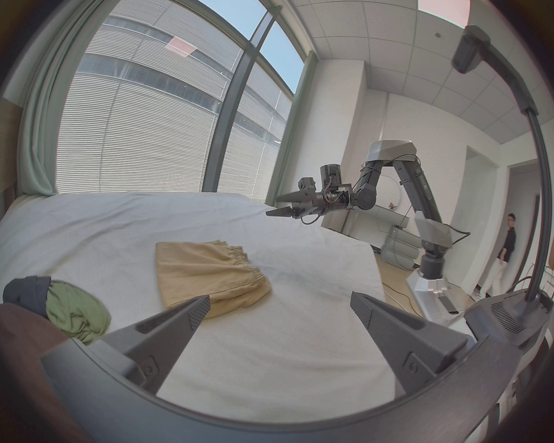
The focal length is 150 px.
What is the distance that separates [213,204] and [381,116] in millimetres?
2964

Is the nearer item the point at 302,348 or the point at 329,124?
the point at 302,348

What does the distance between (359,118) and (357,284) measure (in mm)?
2651

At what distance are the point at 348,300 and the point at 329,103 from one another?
7.923ft

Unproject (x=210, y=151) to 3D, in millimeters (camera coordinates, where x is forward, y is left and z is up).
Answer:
(1341, 664, 694)

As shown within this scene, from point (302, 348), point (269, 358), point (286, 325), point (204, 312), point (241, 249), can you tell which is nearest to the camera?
point (204, 312)

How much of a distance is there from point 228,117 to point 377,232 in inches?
106.98

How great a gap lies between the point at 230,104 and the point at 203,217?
3.939 ft

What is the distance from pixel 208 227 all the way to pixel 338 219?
2.32 meters

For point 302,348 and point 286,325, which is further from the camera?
point 286,325

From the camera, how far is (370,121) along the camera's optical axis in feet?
6.63

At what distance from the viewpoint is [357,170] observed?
2.26m

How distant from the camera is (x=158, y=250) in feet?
1.07

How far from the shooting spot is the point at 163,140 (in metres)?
0.92

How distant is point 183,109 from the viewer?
935mm

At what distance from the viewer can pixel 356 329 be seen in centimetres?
28.6

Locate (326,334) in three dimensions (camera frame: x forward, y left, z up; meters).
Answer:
(0.265, -0.106, -0.242)

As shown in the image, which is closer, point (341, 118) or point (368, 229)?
point (341, 118)

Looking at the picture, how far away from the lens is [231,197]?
4.514 ft

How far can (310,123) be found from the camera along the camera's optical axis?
1912 millimetres

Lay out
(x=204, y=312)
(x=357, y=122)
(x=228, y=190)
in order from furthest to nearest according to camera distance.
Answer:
(x=357, y=122)
(x=228, y=190)
(x=204, y=312)

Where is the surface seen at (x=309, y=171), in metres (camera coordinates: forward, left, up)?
(2.040, -0.466, 0.707)

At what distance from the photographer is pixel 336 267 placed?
1.886ft
